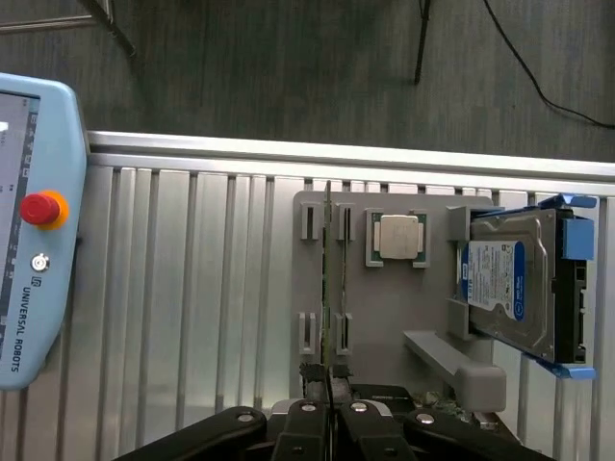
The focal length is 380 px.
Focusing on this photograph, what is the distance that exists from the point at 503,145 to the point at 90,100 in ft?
4.478

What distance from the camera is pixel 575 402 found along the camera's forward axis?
1.310 ft

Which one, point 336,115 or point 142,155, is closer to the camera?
point 142,155

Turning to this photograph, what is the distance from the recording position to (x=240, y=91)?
48.39 inches

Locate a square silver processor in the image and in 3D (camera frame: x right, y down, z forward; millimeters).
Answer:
(398, 237), at (90, 7, 376)

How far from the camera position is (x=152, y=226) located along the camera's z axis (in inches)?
15.40

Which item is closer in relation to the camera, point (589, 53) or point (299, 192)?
point (299, 192)

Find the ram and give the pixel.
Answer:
[326, 318]

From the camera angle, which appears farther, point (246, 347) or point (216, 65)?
point (216, 65)

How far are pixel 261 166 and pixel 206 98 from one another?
3.094ft

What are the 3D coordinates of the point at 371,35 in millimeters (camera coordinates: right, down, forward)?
(215, -652, 1264)

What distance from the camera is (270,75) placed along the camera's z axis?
123.7 cm

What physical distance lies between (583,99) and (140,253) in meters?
1.516

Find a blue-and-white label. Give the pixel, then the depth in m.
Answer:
[504,289], 0.296 m

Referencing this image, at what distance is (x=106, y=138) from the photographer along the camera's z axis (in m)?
0.388

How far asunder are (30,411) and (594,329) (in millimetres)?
595

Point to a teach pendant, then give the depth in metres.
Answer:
[28, 231], 0.353 metres

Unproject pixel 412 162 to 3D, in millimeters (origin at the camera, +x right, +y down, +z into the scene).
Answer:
(111, -72, 401)

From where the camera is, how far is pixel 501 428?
0.299 metres

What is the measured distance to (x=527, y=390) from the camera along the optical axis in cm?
39.8

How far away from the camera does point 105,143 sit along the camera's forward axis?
0.388m
